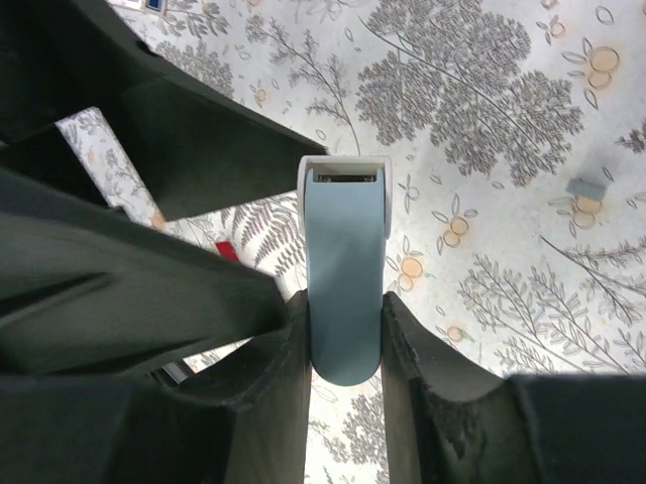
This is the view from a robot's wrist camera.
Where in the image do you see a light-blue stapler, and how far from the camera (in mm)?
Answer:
<345, 237>, 120mm
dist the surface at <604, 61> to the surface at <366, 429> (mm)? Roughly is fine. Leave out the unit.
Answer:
239
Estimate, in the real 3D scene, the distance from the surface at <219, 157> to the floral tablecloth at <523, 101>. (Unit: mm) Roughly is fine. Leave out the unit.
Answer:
140
